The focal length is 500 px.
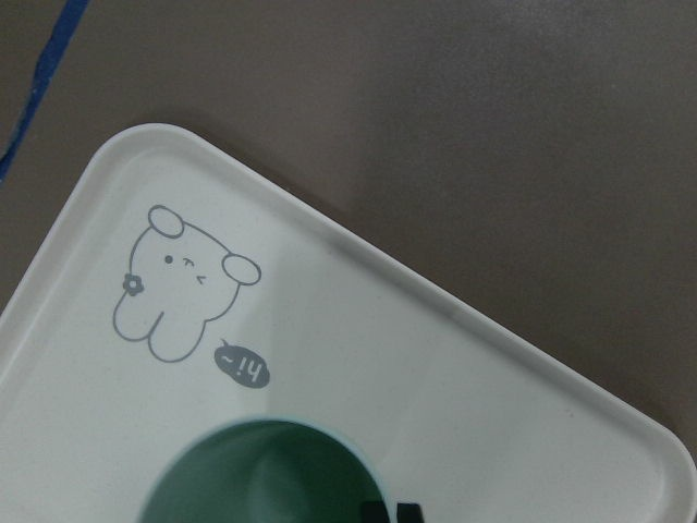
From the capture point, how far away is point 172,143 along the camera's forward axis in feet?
0.75

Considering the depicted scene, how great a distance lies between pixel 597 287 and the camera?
0.23 meters

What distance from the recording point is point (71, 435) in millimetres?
241

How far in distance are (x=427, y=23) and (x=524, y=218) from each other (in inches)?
3.89

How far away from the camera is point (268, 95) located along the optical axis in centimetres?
23.2

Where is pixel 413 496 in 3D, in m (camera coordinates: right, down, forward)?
(0.030, 0.110, 0.234)

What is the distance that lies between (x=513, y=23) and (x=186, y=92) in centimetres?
15.2

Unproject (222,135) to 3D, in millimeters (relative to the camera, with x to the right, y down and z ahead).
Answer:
(-59, -58, 234)

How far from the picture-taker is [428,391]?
9.12 inches

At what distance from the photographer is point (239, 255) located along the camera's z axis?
23.3cm

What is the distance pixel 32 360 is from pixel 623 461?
0.28 m

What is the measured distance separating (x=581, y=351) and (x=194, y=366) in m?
0.18

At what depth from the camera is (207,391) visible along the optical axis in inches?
9.34

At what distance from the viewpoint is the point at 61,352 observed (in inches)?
9.40

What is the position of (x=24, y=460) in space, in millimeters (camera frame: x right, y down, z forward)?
(-157, 97, 241)

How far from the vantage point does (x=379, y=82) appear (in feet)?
0.75

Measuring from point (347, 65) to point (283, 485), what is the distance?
193 millimetres

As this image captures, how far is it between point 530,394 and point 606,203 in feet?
0.31
